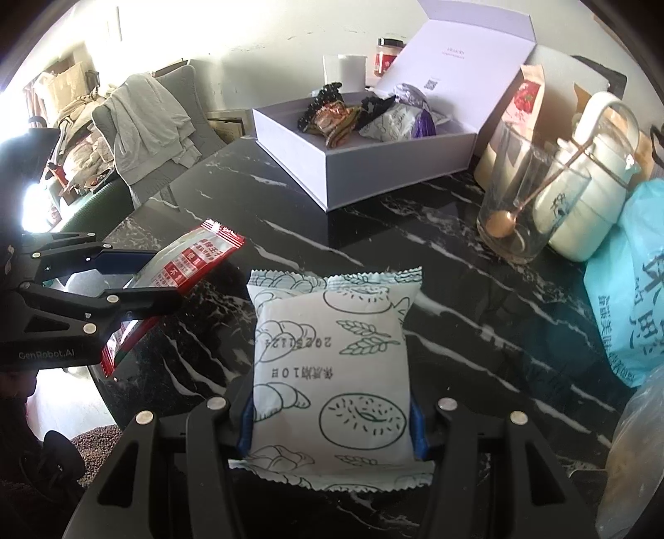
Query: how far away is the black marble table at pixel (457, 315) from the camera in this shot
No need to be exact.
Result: about 7 in
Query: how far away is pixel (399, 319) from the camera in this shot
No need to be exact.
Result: about 4 in
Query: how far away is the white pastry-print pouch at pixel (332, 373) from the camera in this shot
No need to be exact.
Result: about 3 in
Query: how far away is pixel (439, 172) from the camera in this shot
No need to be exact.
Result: about 11 in
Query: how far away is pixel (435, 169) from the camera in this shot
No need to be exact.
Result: about 10 in
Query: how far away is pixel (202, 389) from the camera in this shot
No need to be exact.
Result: about 6 in
